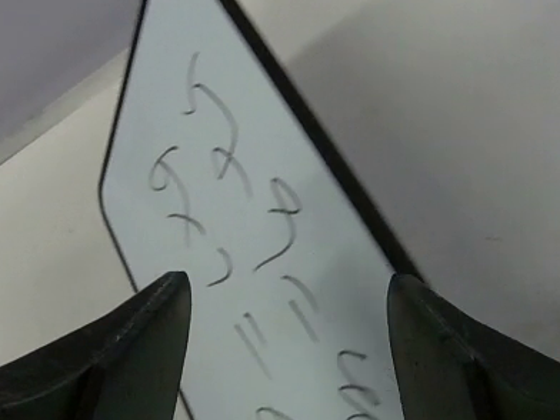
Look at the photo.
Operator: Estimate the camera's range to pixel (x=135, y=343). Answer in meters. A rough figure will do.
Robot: Estimated at 0.10 m.
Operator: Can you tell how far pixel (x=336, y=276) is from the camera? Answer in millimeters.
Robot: 194 mm from the camera.
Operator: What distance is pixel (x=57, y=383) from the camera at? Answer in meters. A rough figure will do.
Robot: It's 0.08 m away.
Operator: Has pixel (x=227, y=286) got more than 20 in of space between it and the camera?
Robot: No
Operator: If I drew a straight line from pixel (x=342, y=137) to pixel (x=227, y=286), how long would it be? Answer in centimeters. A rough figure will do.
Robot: I'd say 13 cm.
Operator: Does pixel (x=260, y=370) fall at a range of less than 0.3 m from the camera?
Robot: Yes
